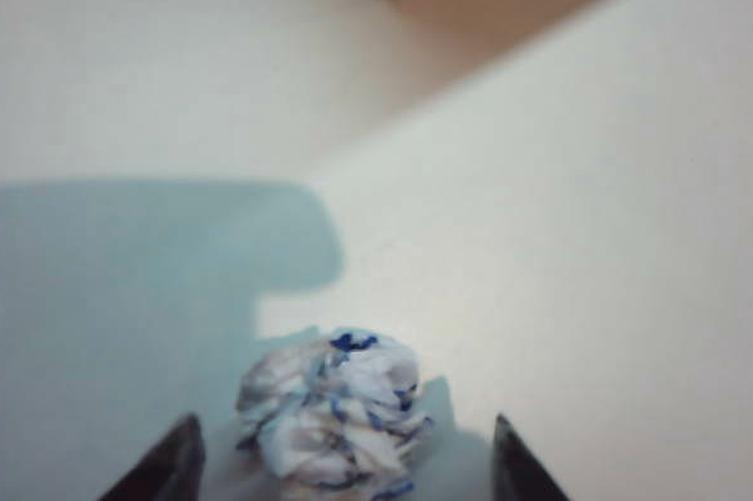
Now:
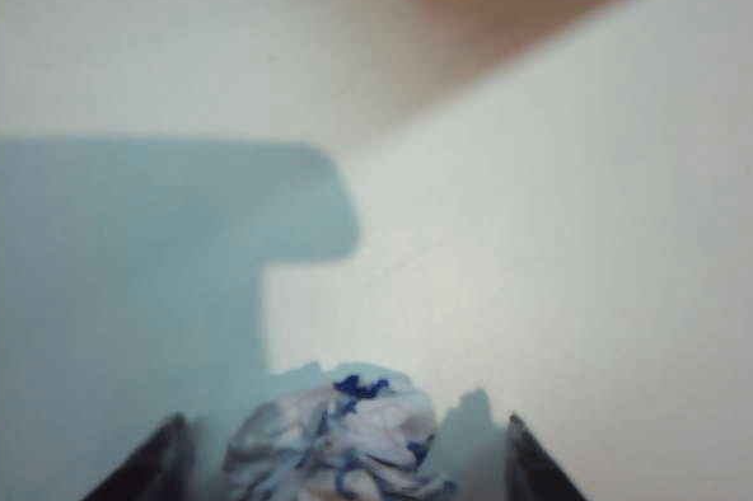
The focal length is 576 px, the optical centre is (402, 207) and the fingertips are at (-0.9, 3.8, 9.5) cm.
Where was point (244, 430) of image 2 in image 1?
[255, 372]
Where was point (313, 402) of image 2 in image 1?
[312, 352]
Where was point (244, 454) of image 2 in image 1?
[255, 392]
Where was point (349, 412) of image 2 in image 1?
[343, 361]
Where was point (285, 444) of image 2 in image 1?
[289, 389]
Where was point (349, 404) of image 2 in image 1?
[343, 357]
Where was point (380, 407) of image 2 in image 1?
[370, 356]
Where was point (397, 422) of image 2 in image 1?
[384, 369]
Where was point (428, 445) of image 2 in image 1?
[410, 395]
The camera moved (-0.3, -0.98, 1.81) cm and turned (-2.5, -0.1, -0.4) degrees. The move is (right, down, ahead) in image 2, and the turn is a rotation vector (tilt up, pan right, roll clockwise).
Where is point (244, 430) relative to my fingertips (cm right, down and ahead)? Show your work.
Match in image 1: (255, 372)
Lens distortion: small
Without the rotation = (255, 372) rotated by (2.5, 0.1, 0.4) degrees = (257, 344)
Shift in y = 344 - 430 = -86 px
Pixels from centre = 344 - 207 = 137 px
Depth = (focal length * move down - pixels from centre * move ahead) / shift = (576 * (-0.98) - 137 * 1.81) / (-86) = (-564.48 - 247.97) / (-86) = -812.45 / (-86) = 9.4 cm
Right of the camera = (x - centre x) * depth / focal length = (244 - 402) * 9.4 / 576 = -2.6 cm
Down from the camera = (y - centre y) * depth / focal length = (430 - 207) * 9.4 / 576 = 3.6 cm
From the fingertips = (right, down, depth) - fingertips = (-2.6, 3.6, 9.4) - (-0.9, 3.8, 9.5) = (-1.7, -0.2, -0.1) cm
Would the fingertips close on that exact spot? yes
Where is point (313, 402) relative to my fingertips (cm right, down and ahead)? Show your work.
Match in image 1: (312, 352)
Lens distortion: small
Without the rotation = (312, 352) rotated by (2.5, 0.1, 0.4) degrees = (313, 325)
Shift in y = 325 - 402 = -77 px
Pixels from centre = 325 - 207 = 118 px
Depth = (focal length * move down - pixels from centre * move ahead) / shift = (576 * (-0.98) - 118 * 1.81) / (-77) = (-564.48 - 213.58) / (-77) = -778.06 / (-77) = 10.1 cm
Right of the camera = (x - centre x) * depth / focal length = (313 - 402) * 10.1 / 576 = -1.6 cm
Down from the camera = (y - centre y) * depth / focal length = (402 - 207) * 10.1 / 576 = 3.4 cm
From the fingertips = (right, down, depth) - fingertips = (-1.6, 3.4, 10.1) - (-0.9, 3.8, 9.5) = (-0.7, -0.4, 0.6) cm
Would the fingertips close on that exact spot? maybe
